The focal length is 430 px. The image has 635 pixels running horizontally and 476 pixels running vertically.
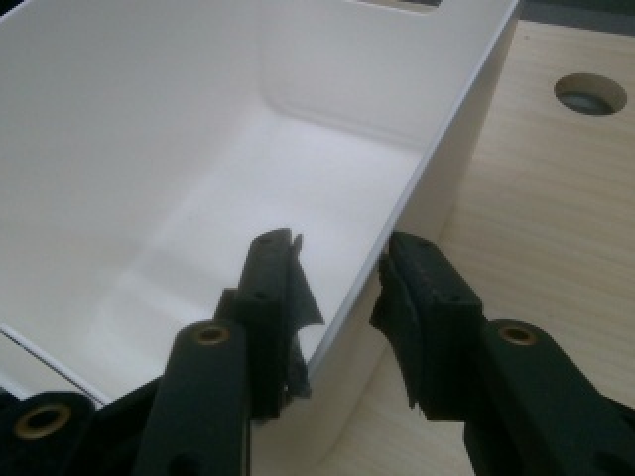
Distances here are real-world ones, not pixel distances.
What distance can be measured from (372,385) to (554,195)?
0.172m

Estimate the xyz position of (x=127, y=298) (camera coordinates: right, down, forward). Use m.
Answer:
(-0.114, 0.036, 0.253)

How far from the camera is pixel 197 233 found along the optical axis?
27.5 centimetres

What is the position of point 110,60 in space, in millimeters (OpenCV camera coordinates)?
(-108, -93, 220)

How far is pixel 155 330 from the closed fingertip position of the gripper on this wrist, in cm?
16.9

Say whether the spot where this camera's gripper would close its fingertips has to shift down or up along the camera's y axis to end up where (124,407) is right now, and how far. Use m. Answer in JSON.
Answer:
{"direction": "down", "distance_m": 0.018}

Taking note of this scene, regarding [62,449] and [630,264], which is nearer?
[62,449]

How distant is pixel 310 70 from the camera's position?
304mm

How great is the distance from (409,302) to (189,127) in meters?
0.245

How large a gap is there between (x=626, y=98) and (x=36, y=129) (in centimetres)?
38.4

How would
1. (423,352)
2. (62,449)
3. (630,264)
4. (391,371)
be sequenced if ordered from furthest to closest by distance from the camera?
(630,264), (391,371), (423,352), (62,449)

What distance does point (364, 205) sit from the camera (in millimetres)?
281

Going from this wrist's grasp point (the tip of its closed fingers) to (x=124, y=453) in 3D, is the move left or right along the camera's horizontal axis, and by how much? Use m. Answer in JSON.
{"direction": "left", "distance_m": 0.031}

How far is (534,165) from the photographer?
29.6 centimetres

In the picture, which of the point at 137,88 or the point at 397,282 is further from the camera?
the point at 137,88

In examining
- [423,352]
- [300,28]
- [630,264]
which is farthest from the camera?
[300,28]

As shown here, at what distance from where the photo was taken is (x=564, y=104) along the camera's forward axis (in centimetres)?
34.0

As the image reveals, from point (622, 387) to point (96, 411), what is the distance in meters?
0.247

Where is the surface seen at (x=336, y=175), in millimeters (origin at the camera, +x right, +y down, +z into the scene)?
(12, -43, 296)

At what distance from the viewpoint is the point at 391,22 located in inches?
10.25

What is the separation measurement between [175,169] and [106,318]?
0.104 m

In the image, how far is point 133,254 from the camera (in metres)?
0.266

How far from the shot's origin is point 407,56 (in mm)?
269

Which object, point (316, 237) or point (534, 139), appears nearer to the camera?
point (316, 237)

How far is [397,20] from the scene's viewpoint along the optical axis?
0.846ft

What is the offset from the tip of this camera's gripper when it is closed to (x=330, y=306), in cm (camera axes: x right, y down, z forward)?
(0.3, 3.3, 13.4)

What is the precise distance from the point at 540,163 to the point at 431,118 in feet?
0.268
